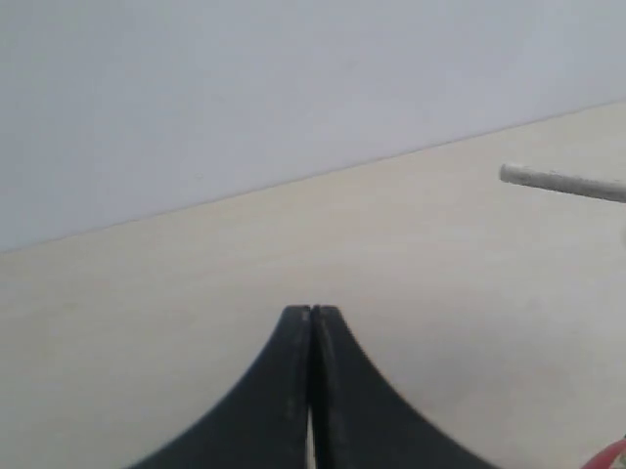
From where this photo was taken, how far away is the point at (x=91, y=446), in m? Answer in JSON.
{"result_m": 0.378}

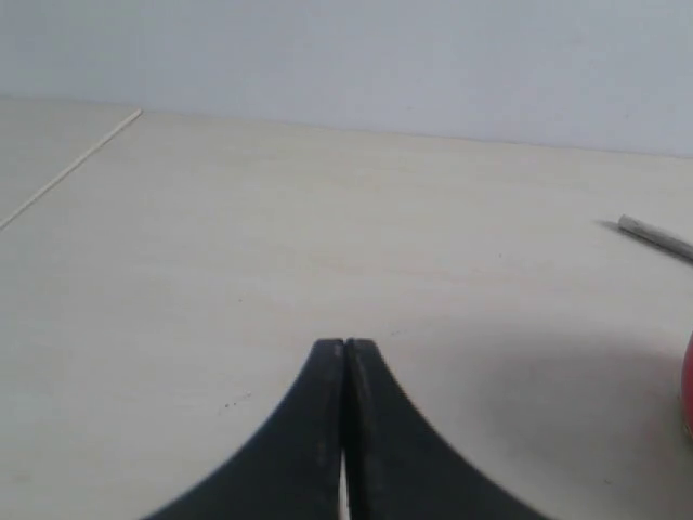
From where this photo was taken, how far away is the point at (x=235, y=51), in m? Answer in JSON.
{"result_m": 0.654}

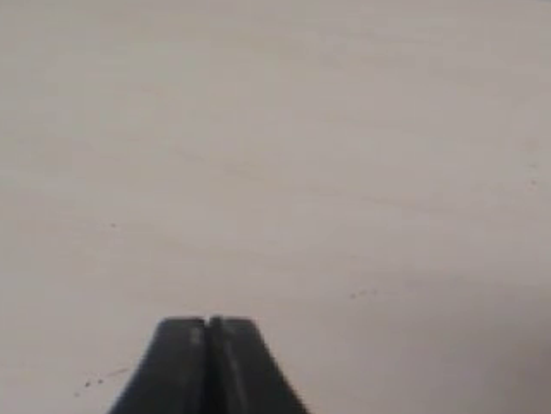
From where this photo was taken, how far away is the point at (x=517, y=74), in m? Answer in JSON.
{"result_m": 0.563}

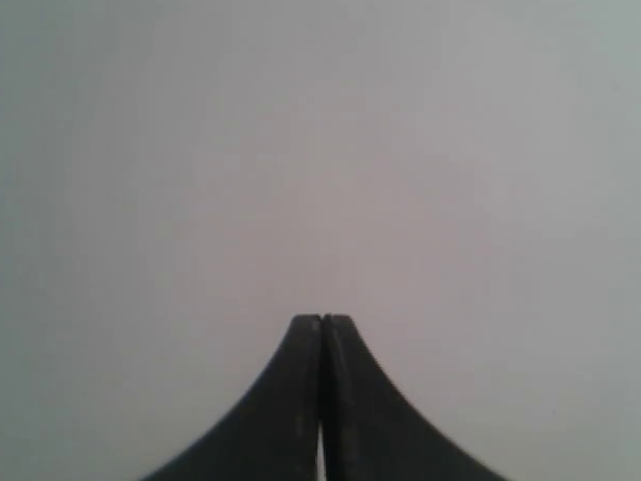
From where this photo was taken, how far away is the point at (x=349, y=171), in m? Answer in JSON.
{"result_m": 0.484}

